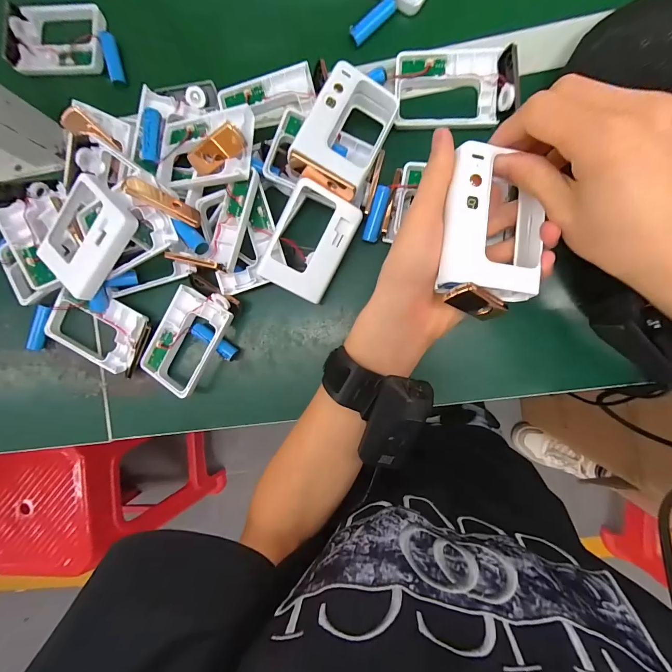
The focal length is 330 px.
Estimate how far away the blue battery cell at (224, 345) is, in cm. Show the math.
Edge pixels: (193, 324), (236, 357)
Actual size ≈ 5.4 cm
Apparent size = √((236 − 193)² + (357 − 324)²) = 54 px
Depth = focal length × actual size ÷ apparent size = 330 × 5.4 ÷ 54 = 33.0 cm
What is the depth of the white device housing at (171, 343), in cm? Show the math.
Edge pixels: (219, 294), (168, 390)
Actual size ≈ 10.8 cm
Apparent size = √((219 − 168)² + (390 − 294)²) = 109 px
Depth = focal length × actual size ÷ apparent size = 330 × 10.8 ÷ 109 = 32.7 cm
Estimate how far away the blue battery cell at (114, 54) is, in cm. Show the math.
Edge pixels: (105, 31), (119, 84)
Actual size ≈ 5.8 cm
Apparent size = √((119 − 105)² + (84 − 31)²) = 55 px
Depth = focal length × actual size ÷ apparent size = 330 × 5.8 ÷ 55 = 34.8 cm
